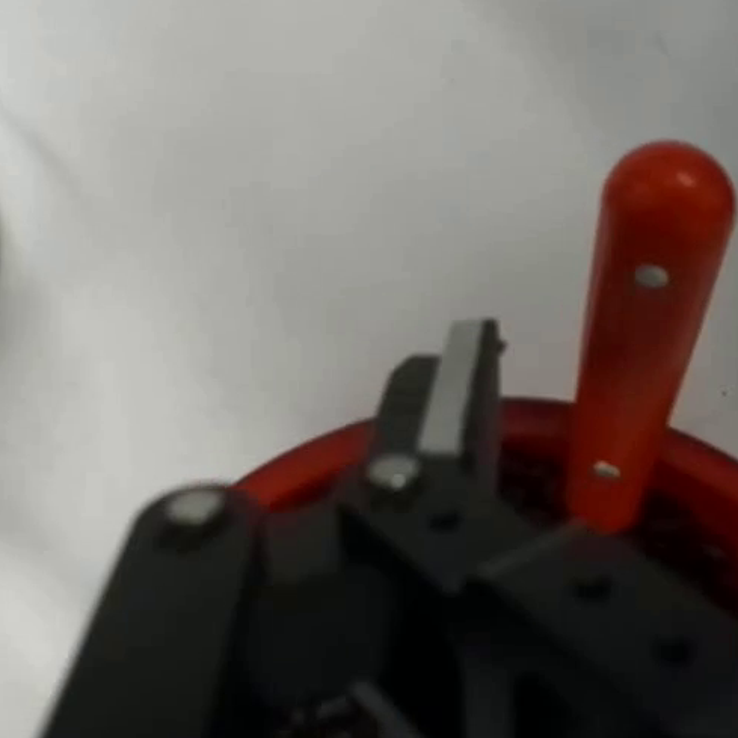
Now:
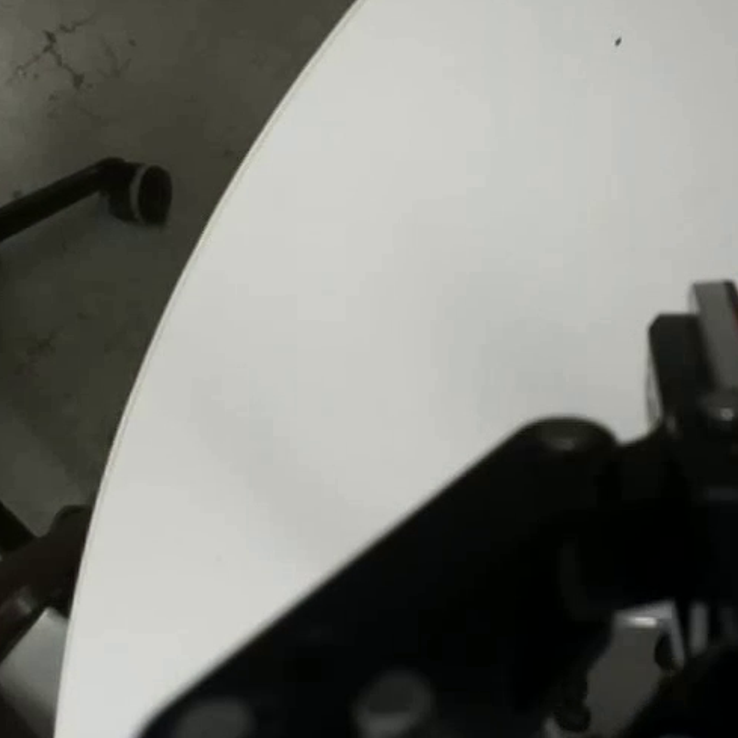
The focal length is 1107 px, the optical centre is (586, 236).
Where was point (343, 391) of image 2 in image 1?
out of view
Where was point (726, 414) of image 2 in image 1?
on the gripper
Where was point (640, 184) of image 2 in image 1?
out of view
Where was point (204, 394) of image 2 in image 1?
out of view
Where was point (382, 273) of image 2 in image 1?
out of view
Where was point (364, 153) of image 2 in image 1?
out of view
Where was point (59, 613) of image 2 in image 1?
out of view
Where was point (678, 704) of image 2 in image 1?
on the gripper
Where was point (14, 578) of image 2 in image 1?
out of view
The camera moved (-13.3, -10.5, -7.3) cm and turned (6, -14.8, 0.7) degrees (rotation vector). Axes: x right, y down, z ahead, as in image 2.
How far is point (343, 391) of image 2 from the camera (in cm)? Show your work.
Same point in image 1: out of view, so can't triangulate
Depth by eye ≈ 35.7 cm
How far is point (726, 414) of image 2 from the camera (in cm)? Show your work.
Same point in image 1: it moves with the camera, so can't triangulate
Depth by eye ≈ 12.5 cm
